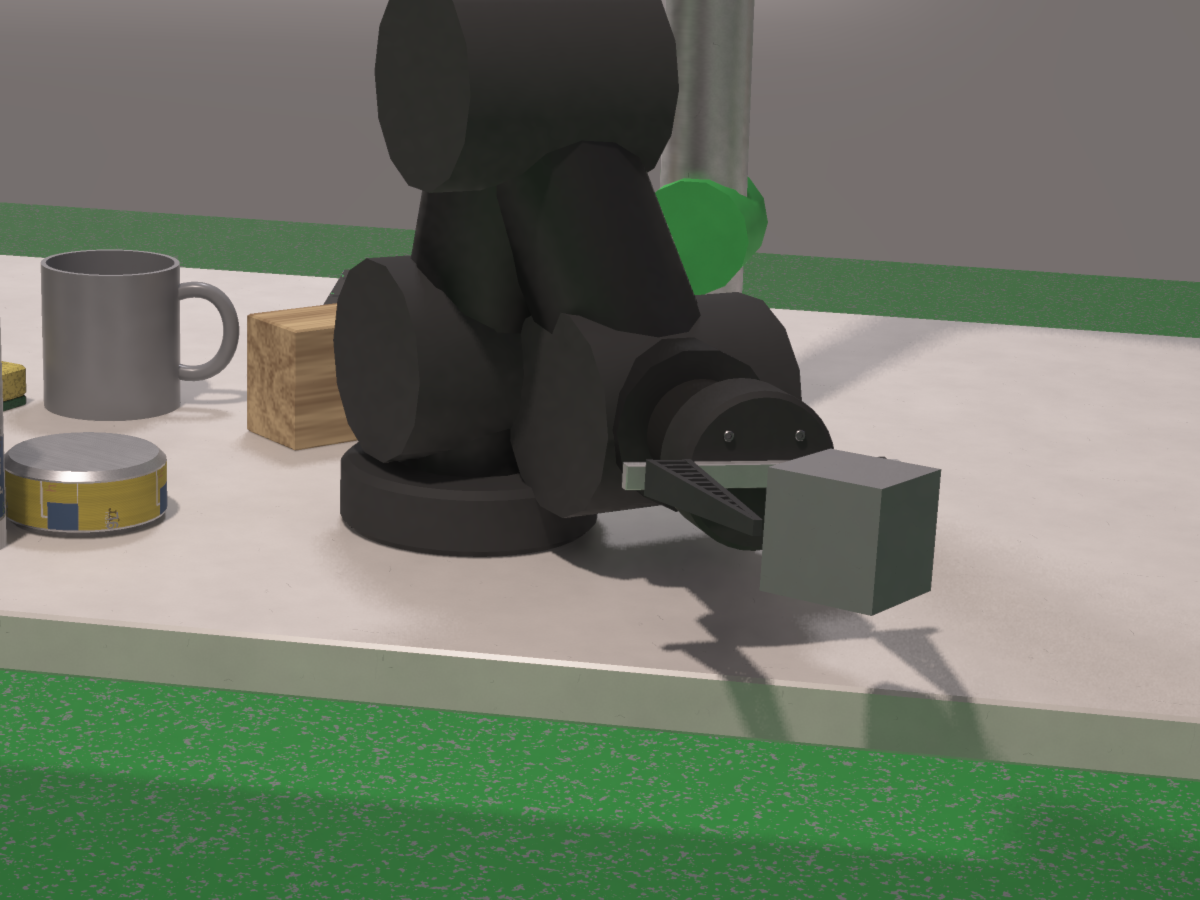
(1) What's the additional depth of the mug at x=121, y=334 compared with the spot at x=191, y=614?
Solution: It's 0.312 m farther away.
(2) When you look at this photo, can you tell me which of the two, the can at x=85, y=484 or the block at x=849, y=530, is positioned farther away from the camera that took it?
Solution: It would be the can.
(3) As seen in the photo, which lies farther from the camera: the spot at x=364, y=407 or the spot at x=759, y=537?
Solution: The more distant is the spot at x=364, y=407.
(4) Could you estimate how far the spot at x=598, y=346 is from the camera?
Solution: 1.127 m.
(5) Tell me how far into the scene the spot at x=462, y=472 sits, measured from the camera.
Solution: Around 1.207 m.
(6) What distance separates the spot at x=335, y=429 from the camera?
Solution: 1.383 m or so.
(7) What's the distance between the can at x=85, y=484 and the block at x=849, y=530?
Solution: roughly 0.447 m
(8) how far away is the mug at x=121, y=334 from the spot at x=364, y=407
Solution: Somewhere around 0.252 m.
